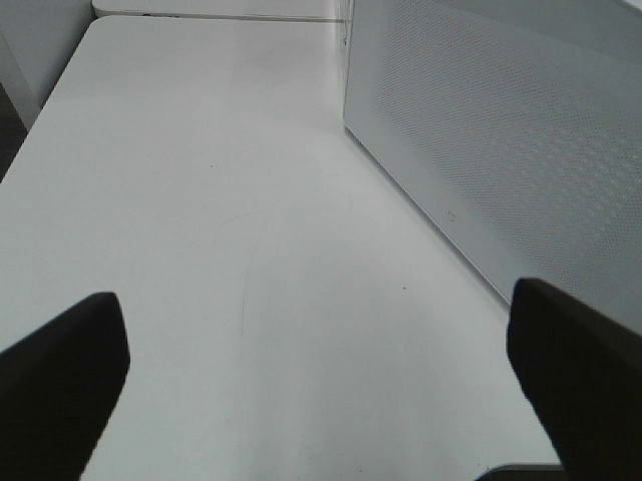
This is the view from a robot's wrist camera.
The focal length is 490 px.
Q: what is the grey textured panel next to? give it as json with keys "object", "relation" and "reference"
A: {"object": "grey textured panel", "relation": "next to", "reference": "white surface"}
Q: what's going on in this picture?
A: a pair of black gripper fingers is over a mostly empty white surface, with a grey textured panel standing along the right side.
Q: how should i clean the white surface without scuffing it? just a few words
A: wipe gently with a soft cloth
Q: How far from the camera would you say the perforated panel at 502,150 is? Use metres. Roughly is fine. Digits only.
A: 0.35
Q: Is it pixel 17,102 or pixel 351,267 that's farther from the camera?
A: pixel 17,102
